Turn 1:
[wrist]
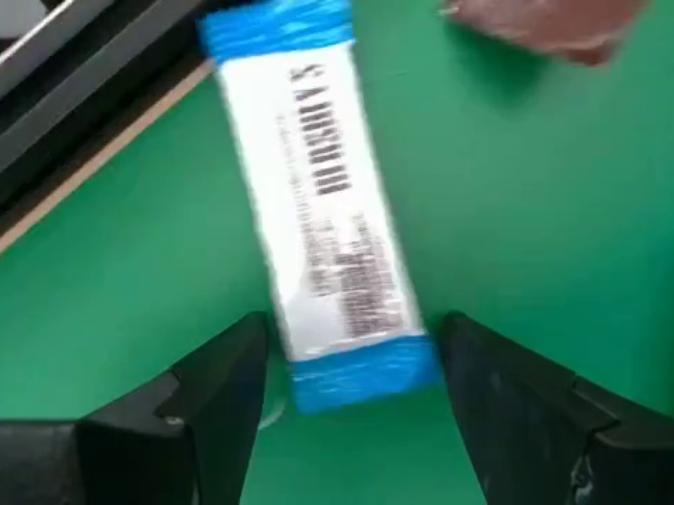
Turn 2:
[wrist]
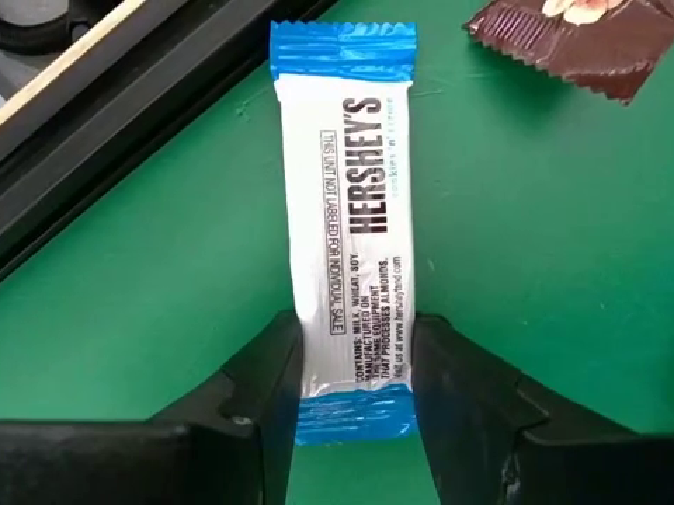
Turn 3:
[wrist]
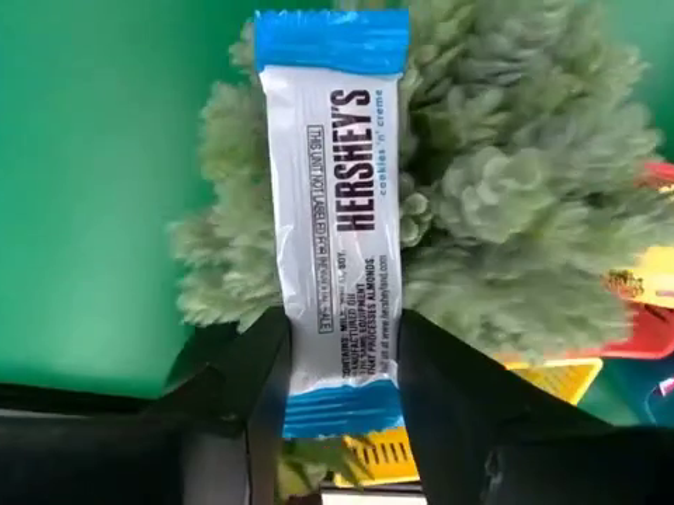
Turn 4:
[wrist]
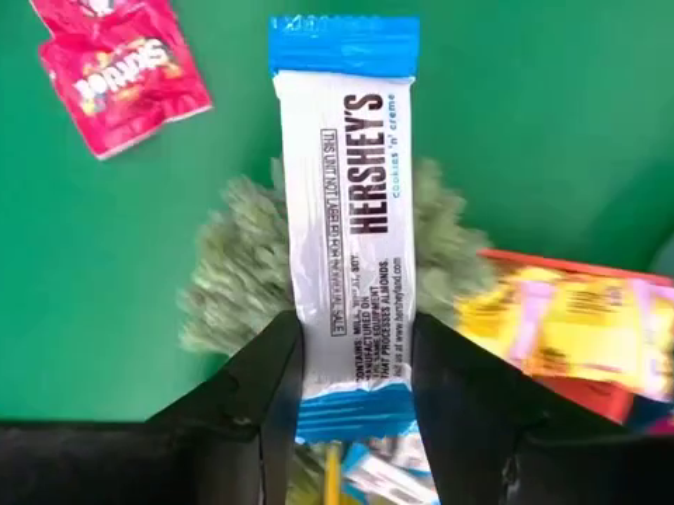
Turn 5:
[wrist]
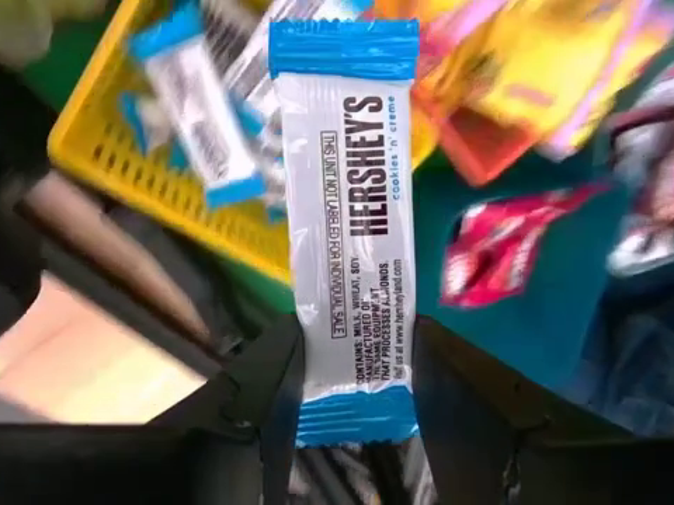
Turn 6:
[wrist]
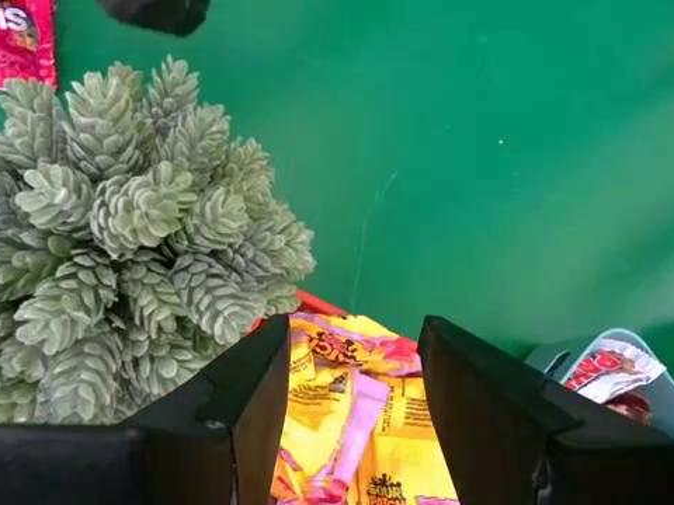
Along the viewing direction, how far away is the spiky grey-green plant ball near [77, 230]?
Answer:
roughly 12.9 centimeters
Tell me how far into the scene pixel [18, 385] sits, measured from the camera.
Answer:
roughly 13.7 centimeters
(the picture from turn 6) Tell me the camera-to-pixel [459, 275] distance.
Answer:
roughly 33.0 centimeters
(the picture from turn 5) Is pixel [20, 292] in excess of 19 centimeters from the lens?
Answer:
no
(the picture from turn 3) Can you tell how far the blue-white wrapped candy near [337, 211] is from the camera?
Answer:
roughly 9.5 centimeters
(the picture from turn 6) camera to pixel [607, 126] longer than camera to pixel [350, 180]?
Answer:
yes
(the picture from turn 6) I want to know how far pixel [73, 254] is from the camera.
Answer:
roughly 12.9 centimeters
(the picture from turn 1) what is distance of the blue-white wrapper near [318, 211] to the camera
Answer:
roughly 10.3 centimeters
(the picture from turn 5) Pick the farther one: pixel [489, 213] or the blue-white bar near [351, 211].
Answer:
pixel [489, 213]
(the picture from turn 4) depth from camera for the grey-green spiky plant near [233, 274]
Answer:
roughly 20.1 centimeters
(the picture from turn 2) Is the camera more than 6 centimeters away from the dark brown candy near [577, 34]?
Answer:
yes
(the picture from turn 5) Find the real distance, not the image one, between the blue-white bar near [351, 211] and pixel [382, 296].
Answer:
roughly 2.0 centimeters
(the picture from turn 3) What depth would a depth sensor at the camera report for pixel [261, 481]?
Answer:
roughly 7.3 centimeters
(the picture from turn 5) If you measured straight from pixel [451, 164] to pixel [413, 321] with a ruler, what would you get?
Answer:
roughly 19.6 centimeters
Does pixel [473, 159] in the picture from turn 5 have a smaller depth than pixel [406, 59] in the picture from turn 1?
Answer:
no
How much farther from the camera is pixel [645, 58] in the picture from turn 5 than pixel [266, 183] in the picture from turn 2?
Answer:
12.0 centimeters
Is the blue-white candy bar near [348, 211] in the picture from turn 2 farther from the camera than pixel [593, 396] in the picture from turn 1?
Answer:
yes
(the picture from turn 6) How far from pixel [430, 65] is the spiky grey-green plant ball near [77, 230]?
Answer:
roughly 30.3 centimeters
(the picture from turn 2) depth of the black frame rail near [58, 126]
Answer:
roughly 9.9 centimeters
